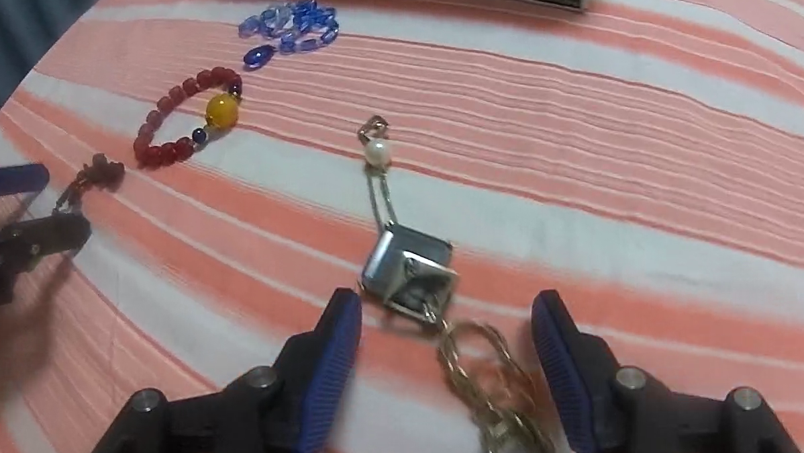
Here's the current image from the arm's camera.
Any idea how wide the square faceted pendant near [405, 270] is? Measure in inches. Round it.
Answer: 1 inch
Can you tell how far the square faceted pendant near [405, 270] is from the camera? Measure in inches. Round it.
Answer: 5 inches
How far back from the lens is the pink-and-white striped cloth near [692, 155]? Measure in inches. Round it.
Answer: 6 inches
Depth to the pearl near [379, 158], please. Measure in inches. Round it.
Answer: 7 inches
